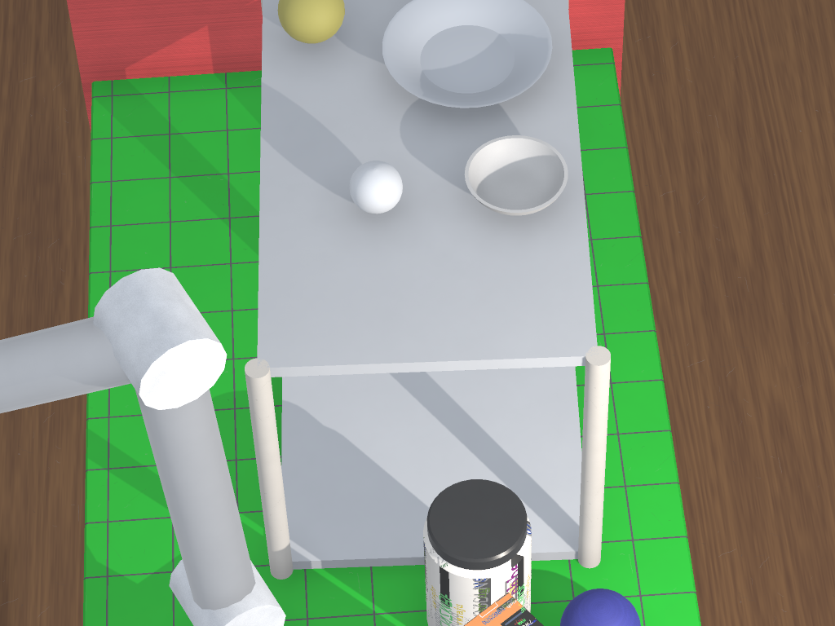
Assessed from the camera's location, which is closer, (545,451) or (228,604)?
(228,604)

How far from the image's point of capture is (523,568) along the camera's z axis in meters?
2.13

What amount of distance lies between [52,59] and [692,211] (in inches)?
37.23

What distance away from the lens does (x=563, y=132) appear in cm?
218.7

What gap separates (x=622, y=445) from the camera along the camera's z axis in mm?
2337

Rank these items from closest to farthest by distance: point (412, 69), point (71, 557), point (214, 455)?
point (214, 455) < point (412, 69) < point (71, 557)

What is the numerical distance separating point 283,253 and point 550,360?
237 mm

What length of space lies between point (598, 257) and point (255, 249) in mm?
322

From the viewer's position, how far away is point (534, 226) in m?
2.12

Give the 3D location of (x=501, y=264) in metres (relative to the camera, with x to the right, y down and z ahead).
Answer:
(0.066, -0.038, 2.101)

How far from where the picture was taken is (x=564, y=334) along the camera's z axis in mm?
2055

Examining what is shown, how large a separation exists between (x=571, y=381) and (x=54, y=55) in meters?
1.63

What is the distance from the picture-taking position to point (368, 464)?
231.7 centimetres

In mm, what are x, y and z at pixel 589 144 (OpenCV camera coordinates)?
(166, -163, 2560)

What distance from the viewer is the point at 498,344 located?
2051 mm

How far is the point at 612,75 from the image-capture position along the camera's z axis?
2.62 m

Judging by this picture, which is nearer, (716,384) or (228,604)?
(228,604)

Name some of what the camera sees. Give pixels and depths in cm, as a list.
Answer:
- bowl (516,174): 215.4 cm
- jar (475,551): 209.4 cm
